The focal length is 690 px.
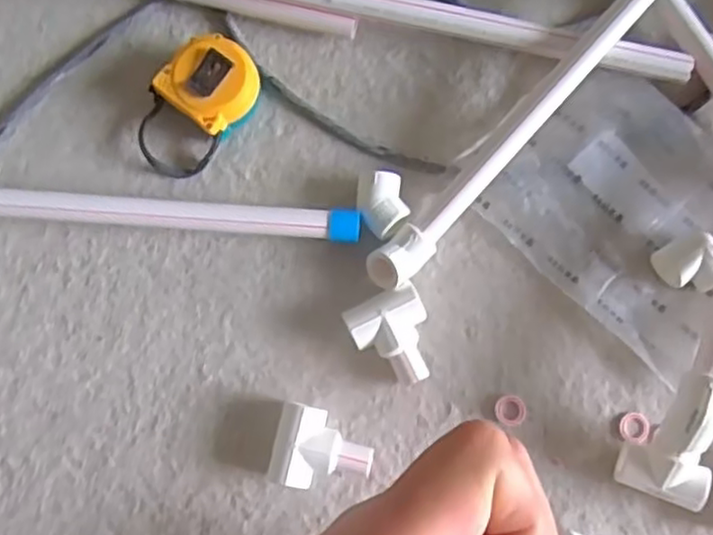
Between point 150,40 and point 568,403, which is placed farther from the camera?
point 150,40

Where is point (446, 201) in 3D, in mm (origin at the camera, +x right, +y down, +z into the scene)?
(64, -47, 488)

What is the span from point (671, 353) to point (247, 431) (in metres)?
0.30

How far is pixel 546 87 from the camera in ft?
1.56

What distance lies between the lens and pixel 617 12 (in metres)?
0.47

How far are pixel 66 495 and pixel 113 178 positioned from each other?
0.23 meters

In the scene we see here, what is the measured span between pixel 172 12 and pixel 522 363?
0.38m

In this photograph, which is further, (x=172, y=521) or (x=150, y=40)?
(x=150, y=40)

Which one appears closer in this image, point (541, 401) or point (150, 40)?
point (541, 401)

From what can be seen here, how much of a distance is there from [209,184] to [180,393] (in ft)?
0.51

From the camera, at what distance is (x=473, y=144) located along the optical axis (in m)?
0.51

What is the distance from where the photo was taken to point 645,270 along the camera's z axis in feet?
1.63

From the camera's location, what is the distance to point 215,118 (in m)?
0.49

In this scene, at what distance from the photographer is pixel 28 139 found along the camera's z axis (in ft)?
1.74

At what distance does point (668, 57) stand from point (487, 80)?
5.04 inches

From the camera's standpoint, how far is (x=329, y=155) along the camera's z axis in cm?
51.9

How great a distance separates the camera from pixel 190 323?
504 mm

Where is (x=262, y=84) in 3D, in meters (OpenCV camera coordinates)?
(-0.071, -0.138, 0.521)

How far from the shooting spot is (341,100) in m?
0.53

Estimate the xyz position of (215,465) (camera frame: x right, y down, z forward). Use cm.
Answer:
(-9.9, 13.9, 48.9)

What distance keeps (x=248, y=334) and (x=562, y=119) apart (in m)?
0.28
